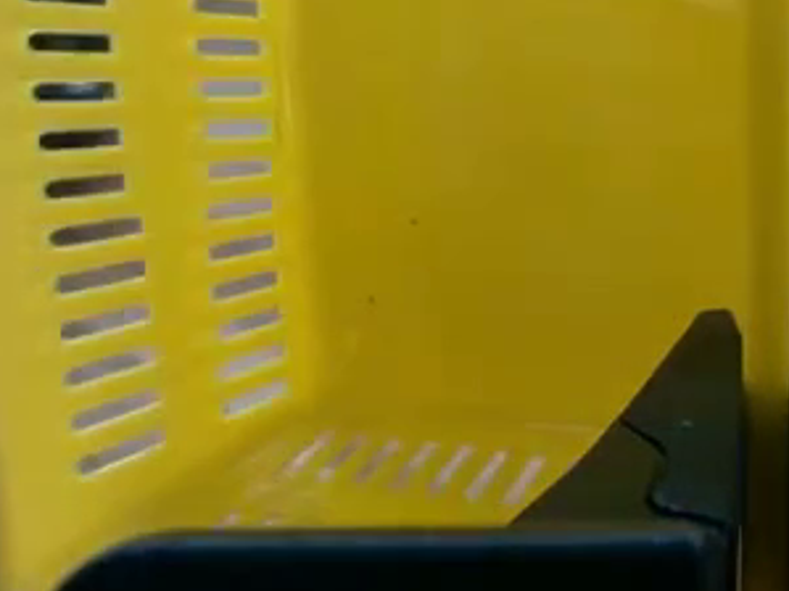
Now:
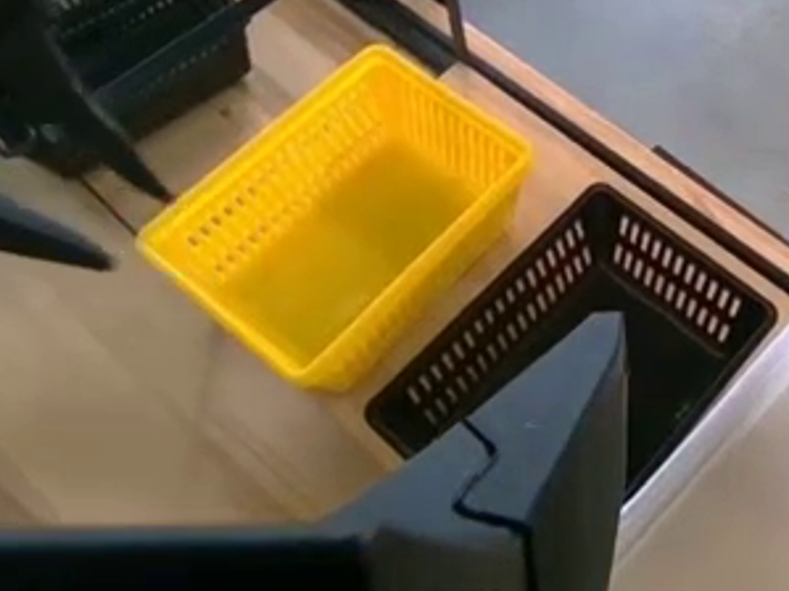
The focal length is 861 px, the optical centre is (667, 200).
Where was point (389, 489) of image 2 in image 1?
on the gripper
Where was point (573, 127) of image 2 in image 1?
out of view
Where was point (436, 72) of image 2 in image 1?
out of view
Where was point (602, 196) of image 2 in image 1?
out of view
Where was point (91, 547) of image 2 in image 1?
on the gripper
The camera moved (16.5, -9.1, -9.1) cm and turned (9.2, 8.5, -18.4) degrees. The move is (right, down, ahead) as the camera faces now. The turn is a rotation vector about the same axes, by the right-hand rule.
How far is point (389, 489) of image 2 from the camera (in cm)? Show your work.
Same point in image 1: it moves with the camera, so can't triangulate
Depth ≈ 6.2 cm
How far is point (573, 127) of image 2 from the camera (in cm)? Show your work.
Same point in image 1: out of view, so can't triangulate
Depth ≈ 55.6 cm
